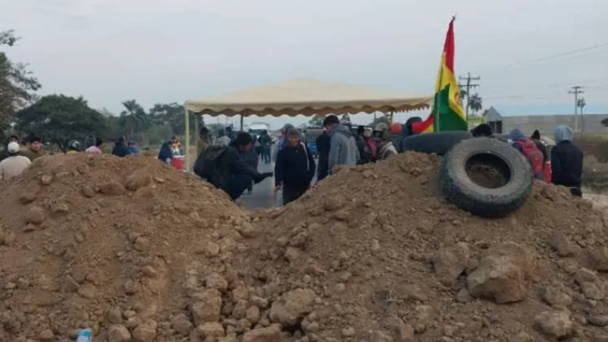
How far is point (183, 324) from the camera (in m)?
4.133
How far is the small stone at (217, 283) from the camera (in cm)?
440.2
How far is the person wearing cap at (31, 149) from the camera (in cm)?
868.8
